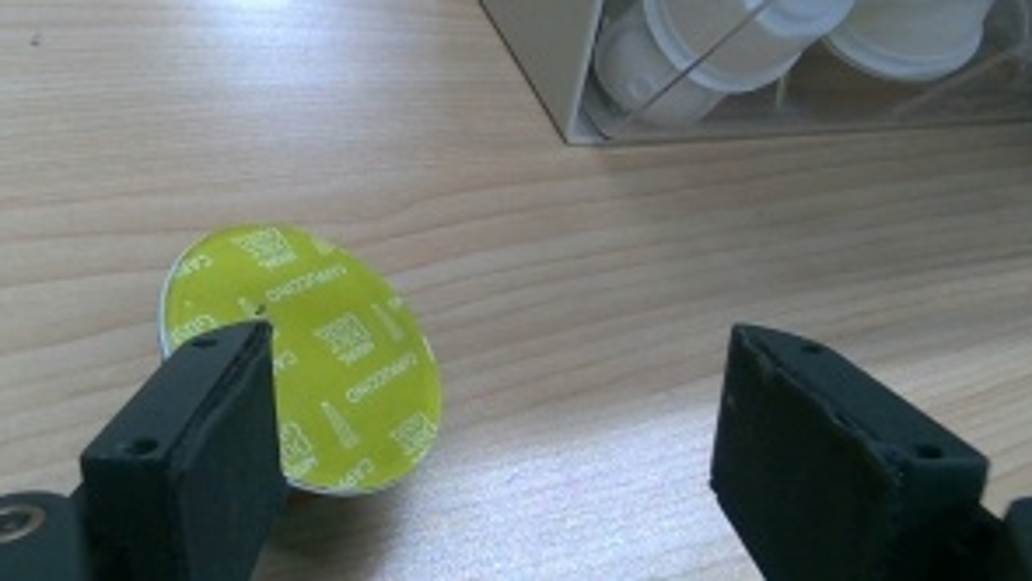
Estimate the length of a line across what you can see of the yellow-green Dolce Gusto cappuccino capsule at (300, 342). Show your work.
Actual size ≈ 5.3 cm
Endpoints: (203, 243), (418, 464)
Size in pixels = √((418 - 203)² + (464 - 243)²) = 308 px
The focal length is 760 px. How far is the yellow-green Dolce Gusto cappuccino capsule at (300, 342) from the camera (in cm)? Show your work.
Depth = focal length × actual size / size in pixels = 760 × 5.3 / 308 = 13.1 cm
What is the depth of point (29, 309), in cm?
16.5
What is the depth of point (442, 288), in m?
0.191
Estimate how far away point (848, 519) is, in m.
0.078
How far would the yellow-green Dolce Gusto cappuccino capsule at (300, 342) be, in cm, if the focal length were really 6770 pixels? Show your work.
Depth = focal length × actual size / size in pixels = 6770 × 5.3 / 308 = 116.5 cm
